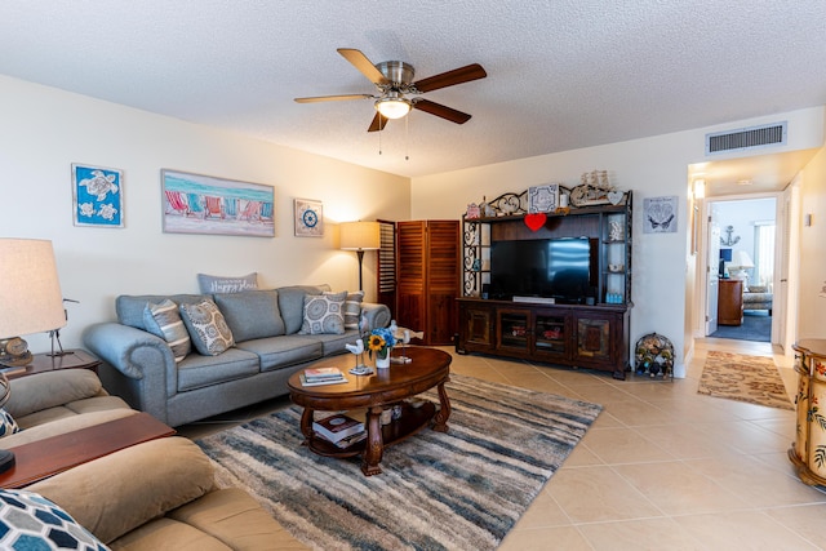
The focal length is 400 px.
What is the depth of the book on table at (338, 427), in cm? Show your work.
Edge pixels: (319, 437), (361, 421)
Physical size: about 28.7 cm
Apparent size = sqrt((361 - 319)^2 + (437 - 421)^2) = 45 px
Distance from the camera = focal length * physical size / apparent size = 400 * 28.7 / 45 = 255.1 cm
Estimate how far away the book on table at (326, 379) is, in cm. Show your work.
Edge pixels: (299, 378), (347, 378)
Physical size: about 28.4 cm
Apparent size = 347 - 299 = 48 px
Distance from the camera = focal length * physical size / apparent size = 400 * 28.4 / 48 = 236.7 cm
